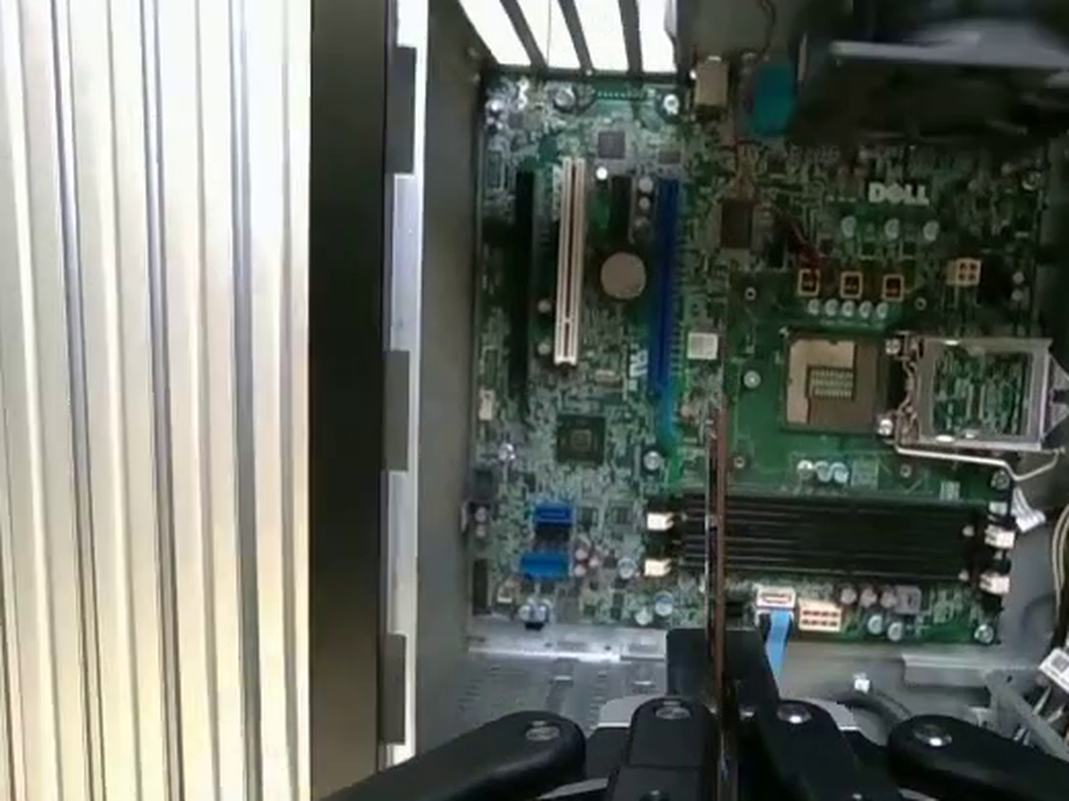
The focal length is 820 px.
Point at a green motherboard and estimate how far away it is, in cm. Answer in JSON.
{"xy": [681, 265], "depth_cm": 35.4}
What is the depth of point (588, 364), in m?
0.361
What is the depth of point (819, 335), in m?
0.356
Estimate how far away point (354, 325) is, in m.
0.206
